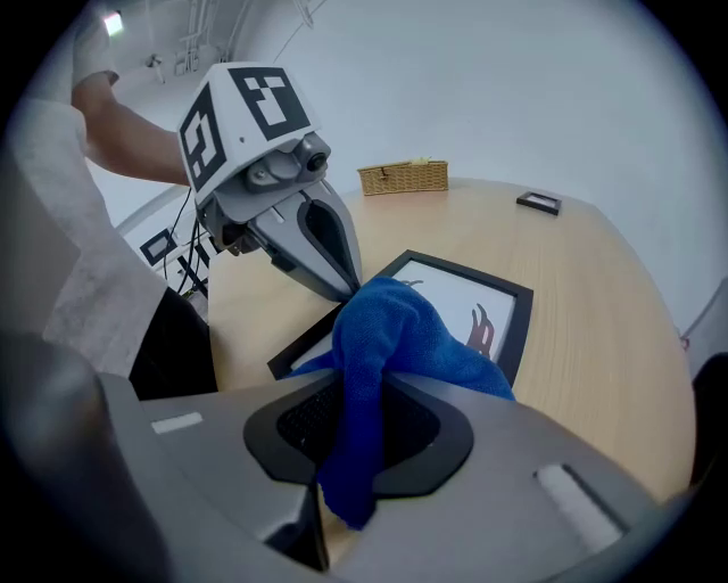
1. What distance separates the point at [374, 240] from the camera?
0.290m.
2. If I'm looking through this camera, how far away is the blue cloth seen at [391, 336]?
0.103m.
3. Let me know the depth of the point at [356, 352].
0.096m.
